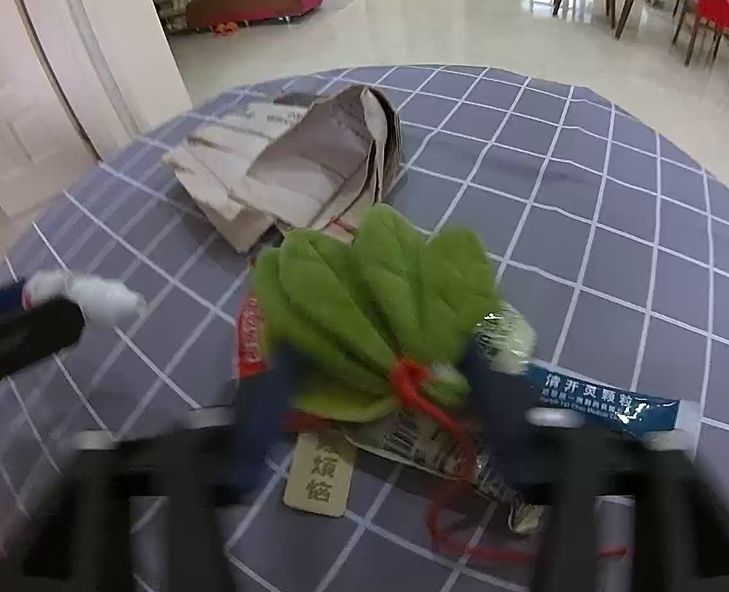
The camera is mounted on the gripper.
Seen from the camera, of the point at (679, 109) and the point at (717, 321) the further one is the point at (679, 109).
In this image, the depth of the point at (385, 41) is roughly 1.92 m.
The point at (684, 101) sits 1.29 m from the camera.
Out of the point at (243, 42) and the point at (479, 24), the one further from the camera is the point at (243, 42).
Along the camera's viewing axis, the point at (551, 9) is 2.02 m out.
The straight-line distance between the point at (243, 42) and the point at (717, 321) is 3.07 m.
The straight-line distance between the point at (385, 41) and the point at (684, 101) is 1.70 m.
